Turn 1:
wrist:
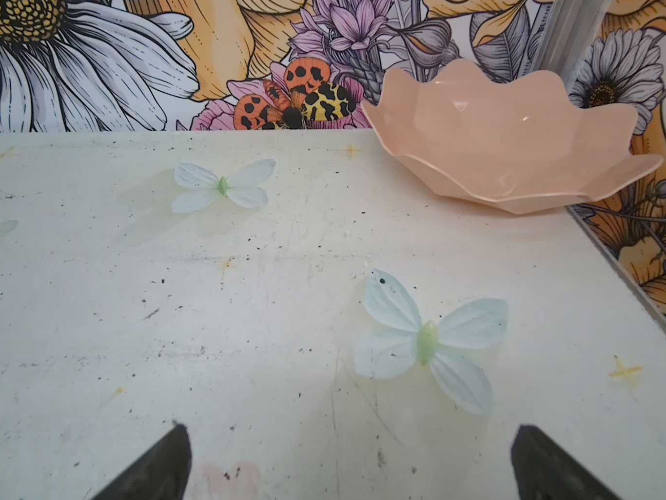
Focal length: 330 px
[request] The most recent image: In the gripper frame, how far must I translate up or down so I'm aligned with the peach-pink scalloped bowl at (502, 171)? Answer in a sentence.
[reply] You need 0.7 centimeters up.
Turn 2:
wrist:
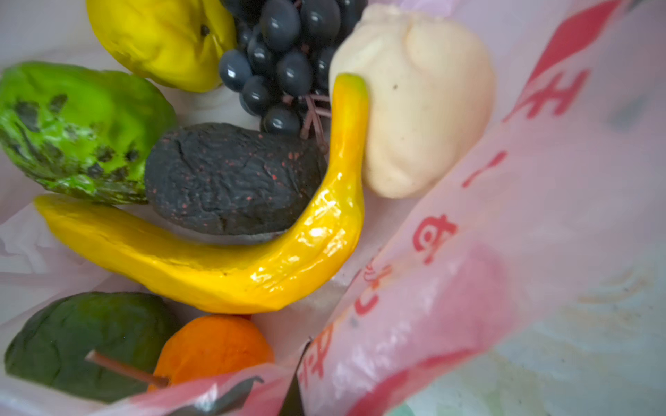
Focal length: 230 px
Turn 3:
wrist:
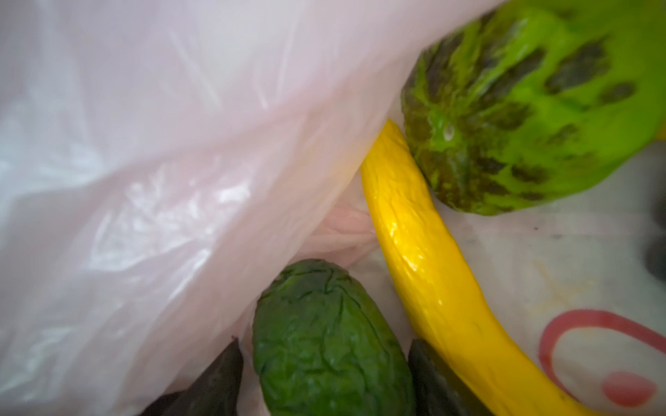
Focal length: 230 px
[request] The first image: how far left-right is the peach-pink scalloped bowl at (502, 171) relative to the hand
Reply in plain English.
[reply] 16.4 centimeters to the right to line up with the peach-pink scalloped bowl at (502, 171).
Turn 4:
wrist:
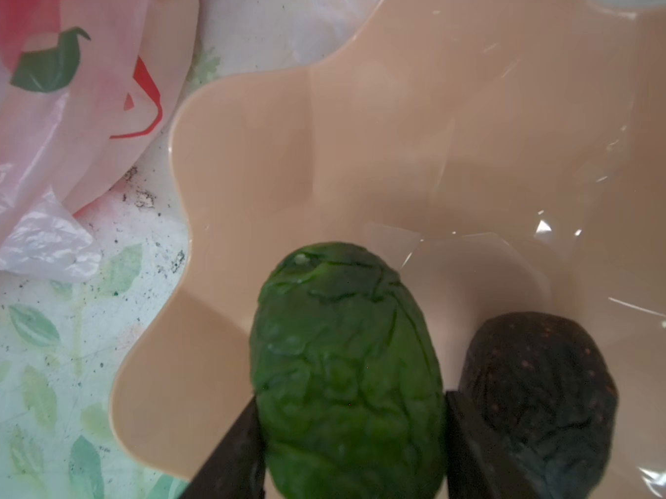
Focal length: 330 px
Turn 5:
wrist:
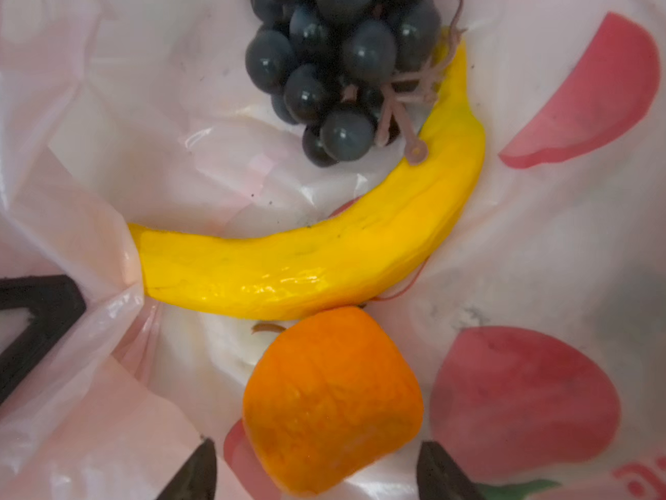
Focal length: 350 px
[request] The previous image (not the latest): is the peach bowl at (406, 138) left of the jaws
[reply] no
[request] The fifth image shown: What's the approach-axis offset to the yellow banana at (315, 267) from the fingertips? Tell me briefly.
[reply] About 3.9 centimeters, forward only.
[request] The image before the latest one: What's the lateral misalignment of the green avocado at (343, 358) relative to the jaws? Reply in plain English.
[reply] 0.2 centimeters to the left to line up with the green avocado at (343, 358).
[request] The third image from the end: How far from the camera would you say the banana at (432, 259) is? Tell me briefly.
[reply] Estimated at 8.5 centimeters.
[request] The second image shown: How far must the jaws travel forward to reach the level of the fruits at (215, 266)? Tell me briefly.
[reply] Roughly 2.8 centimeters ahead of the tips.
